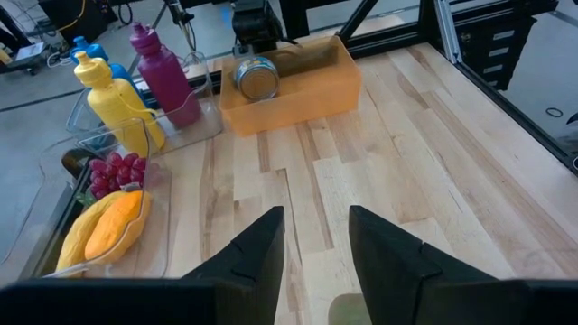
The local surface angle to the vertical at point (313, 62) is 10°.
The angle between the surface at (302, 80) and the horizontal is 1°.
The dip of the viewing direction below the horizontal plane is 45°.
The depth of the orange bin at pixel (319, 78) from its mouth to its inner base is 5.9cm.
